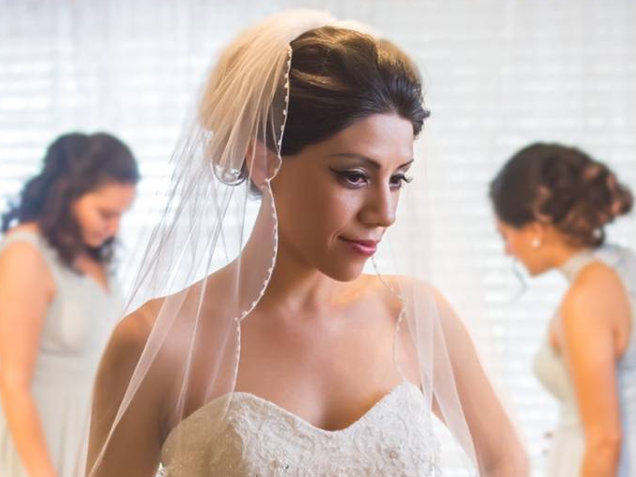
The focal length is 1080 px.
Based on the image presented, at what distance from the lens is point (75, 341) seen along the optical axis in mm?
3321

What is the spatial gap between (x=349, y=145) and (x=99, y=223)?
2.18 meters

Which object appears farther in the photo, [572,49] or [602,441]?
[572,49]

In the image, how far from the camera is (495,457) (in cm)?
175

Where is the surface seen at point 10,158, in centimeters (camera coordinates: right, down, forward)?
(-124, -32, 437)

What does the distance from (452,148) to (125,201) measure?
1.29 metres

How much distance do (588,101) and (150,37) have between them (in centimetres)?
171

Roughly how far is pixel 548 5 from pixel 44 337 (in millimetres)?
2236

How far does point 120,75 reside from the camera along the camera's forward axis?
4274 millimetres

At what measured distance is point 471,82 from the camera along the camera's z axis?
13.5 feet

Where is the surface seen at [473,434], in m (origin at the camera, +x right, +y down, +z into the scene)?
(0.25, 0.32, 1.75)

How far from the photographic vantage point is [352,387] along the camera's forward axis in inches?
65.4

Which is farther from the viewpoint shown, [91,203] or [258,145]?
[91,203]

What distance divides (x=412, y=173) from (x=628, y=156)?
2.57m

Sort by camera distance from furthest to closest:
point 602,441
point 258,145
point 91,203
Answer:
point 91,203 > point 602,441 > point 258,145

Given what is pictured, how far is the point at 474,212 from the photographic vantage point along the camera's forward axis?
13.5 feet

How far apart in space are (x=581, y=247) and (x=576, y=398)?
0.44 metres

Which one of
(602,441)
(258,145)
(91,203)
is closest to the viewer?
(258,145)

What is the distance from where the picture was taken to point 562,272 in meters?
3.20

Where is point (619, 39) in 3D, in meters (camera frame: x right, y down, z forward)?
(1.14, -0.75, 4.09)

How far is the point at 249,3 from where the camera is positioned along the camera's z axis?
13.9 feet

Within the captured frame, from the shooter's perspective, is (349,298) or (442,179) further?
(442,179)

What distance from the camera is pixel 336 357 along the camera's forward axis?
5.50 feet
